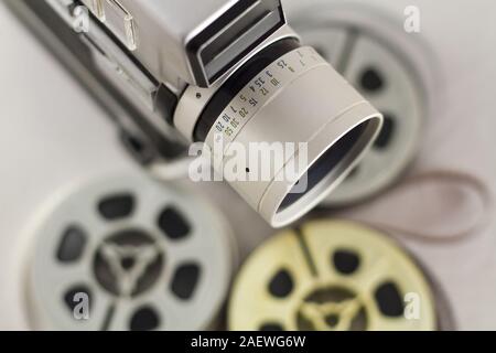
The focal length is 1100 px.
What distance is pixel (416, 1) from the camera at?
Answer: ~44.4 cm.
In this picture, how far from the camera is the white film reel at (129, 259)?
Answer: ~41.9 cm.
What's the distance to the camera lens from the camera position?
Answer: ~32.4 cm.
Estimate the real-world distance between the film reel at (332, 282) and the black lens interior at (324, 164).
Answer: ~6.1 cm.
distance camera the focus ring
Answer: ~32.9 cm.
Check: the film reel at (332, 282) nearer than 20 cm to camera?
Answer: No.
